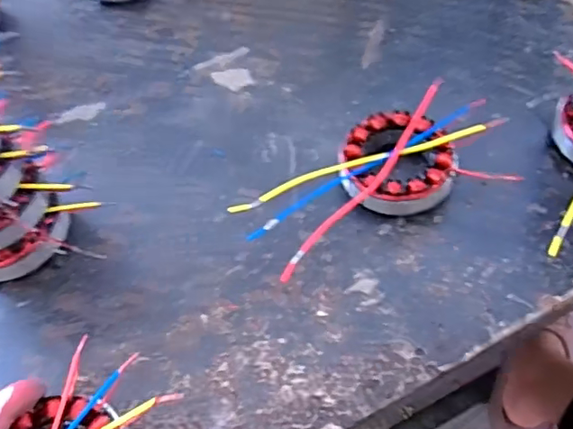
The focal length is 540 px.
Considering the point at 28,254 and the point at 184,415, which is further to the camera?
the point at 28,254

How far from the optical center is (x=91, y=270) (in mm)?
411

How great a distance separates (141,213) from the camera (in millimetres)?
442

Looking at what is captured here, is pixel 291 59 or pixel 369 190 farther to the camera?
pixel 291 59

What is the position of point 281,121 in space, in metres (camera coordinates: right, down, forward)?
(-0.004, -0.083, 0.487)

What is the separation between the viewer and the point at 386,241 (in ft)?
1.341

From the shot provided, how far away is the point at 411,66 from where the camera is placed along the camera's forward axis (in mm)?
513

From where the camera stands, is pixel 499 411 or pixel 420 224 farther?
pixel 499 411

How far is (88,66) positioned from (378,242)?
1.137ft

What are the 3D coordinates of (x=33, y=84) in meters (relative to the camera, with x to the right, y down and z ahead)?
(-0.247, -0.127, 0.533)

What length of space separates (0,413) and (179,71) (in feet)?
1.144

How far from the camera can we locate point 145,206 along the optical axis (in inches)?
17.53

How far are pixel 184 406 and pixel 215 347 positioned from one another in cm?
4.3

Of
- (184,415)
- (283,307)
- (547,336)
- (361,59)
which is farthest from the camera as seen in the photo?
(547,336)

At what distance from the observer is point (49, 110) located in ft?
1.661

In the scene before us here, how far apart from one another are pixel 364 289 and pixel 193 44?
322 mm

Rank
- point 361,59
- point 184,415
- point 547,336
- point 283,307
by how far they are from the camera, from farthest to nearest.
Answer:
point 547,336 > point 361,59 > point 283,307 > point 184,415

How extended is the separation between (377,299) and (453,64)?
251mm

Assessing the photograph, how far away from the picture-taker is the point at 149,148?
0.482 metres

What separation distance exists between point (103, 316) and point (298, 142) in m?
0.212

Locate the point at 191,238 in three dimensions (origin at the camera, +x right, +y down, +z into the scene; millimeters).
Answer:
(-74, 19, 422)

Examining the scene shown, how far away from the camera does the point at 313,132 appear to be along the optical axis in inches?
18.73

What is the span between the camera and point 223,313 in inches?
15.14
